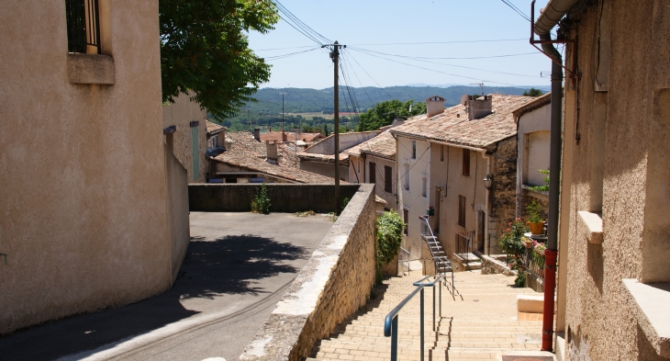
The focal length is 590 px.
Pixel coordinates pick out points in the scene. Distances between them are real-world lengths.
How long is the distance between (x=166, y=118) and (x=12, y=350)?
422 inches

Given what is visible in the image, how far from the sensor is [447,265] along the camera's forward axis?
68.0 feet

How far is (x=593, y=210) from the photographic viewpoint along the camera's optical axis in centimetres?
434

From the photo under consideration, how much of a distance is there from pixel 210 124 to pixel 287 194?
16084mm

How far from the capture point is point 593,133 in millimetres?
4273

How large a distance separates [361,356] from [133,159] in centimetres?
425

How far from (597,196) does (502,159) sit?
51.4 feet

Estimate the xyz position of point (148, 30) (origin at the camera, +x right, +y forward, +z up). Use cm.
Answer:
(-249, 790, 200)

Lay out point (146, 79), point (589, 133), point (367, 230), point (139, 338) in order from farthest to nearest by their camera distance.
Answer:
point (367, 230) → point (146, 79) → point (139, 338) → point (589, 133)

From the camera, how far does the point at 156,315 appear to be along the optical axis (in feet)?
23.7

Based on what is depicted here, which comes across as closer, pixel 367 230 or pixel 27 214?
pixel 27 214

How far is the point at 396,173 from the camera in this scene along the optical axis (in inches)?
1205

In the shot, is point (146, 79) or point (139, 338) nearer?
point (139, 338)

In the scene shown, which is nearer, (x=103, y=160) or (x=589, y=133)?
(x=589, y=133)

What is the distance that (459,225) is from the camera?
2334 cm

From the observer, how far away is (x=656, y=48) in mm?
2639

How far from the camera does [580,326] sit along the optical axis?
178 inches

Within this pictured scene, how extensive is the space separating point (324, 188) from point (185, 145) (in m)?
5.95

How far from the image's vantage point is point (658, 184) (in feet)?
8.98

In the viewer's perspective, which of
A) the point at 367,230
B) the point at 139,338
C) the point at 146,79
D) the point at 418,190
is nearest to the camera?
the point at 139,338

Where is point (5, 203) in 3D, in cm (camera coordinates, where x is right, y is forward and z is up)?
(-354, 637, -25)

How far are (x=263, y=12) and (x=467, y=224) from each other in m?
13.4

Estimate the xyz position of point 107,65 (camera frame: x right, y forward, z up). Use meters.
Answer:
(-2.80, 7.31, 1.42)
